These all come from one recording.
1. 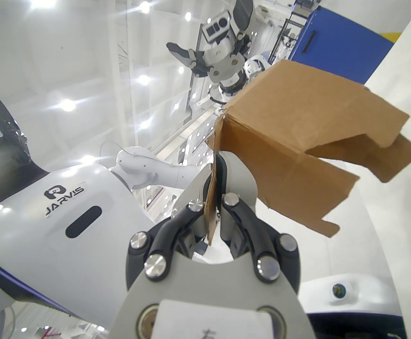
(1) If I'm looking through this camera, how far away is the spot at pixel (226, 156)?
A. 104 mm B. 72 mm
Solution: A.
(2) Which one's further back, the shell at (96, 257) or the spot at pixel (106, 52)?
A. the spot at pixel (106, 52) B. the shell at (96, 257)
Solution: A.
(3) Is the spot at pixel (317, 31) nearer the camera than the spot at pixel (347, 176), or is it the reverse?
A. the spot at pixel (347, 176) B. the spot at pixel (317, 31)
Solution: A.
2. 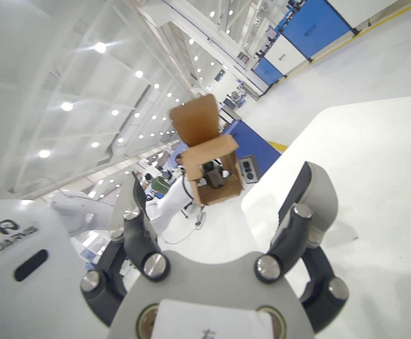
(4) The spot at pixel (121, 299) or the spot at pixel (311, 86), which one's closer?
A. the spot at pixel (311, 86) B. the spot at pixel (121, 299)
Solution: B.
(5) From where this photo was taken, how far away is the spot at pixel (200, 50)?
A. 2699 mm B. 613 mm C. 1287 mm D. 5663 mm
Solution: D.
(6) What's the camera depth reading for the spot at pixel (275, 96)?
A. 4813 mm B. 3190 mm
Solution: A.
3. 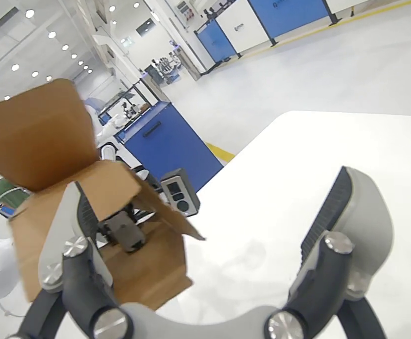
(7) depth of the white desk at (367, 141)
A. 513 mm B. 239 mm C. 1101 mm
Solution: A.
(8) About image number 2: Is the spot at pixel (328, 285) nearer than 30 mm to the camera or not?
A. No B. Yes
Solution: A.
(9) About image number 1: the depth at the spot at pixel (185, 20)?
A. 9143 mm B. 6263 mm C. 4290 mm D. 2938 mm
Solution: C.
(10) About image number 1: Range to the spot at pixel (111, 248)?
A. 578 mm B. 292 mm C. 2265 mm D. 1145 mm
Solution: B.
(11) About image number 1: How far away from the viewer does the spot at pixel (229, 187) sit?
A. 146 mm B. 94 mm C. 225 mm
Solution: B.
